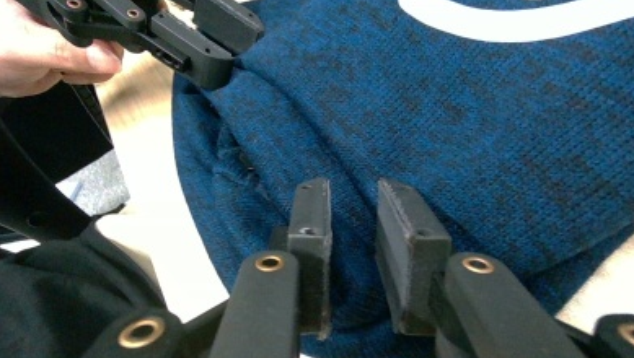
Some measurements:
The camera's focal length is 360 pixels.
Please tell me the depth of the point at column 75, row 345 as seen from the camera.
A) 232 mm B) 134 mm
A
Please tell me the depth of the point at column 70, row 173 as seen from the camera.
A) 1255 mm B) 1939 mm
A
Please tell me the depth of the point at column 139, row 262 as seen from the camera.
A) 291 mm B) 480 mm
A
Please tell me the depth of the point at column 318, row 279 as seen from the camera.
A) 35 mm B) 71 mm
B
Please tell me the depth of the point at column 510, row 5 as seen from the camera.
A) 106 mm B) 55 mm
A
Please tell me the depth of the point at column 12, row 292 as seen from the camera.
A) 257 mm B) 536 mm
A
